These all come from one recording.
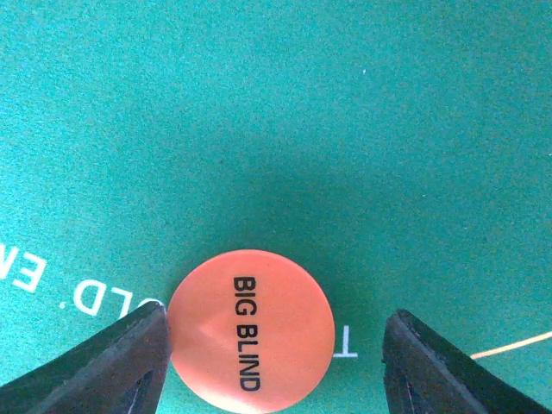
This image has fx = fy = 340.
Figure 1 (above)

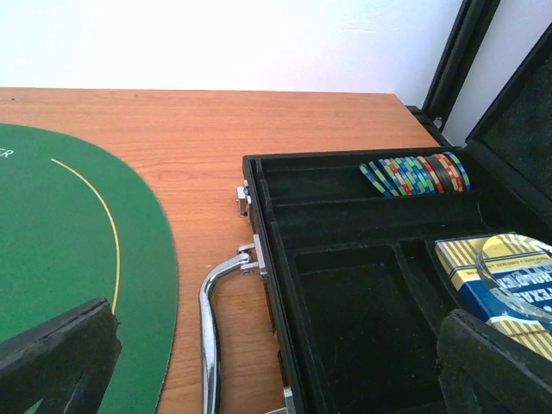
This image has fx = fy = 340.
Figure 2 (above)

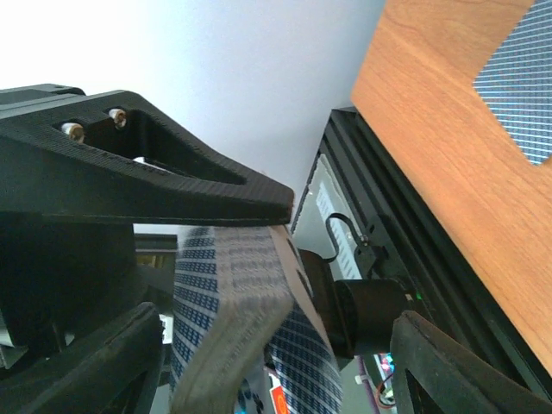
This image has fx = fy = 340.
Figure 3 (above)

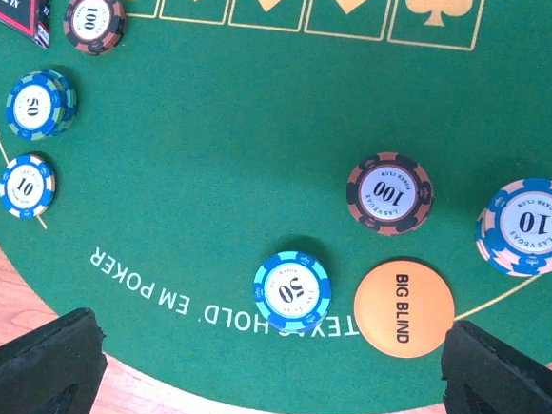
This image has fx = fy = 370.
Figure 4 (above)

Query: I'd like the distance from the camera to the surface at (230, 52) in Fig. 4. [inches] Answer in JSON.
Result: {"result_in": 8.4}
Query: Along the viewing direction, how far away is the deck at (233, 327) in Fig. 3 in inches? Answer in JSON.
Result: {"result_in": 2.7}
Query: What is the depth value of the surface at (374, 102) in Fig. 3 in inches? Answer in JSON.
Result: {"result_in": 14.5}
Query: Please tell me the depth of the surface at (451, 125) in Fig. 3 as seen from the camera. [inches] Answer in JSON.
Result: {"result_in": 10.2}
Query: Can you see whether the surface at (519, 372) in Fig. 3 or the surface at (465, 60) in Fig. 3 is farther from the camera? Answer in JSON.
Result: {"result": "surface at (465, 60) in Fig. 3"}
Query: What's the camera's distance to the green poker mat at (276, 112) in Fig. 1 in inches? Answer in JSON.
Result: {"result_in": 3.7}
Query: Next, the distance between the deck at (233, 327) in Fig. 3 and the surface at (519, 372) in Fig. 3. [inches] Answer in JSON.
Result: {"result_in": 8.6}
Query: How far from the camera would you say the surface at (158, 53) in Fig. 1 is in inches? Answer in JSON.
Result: {"result_in": 3.6}
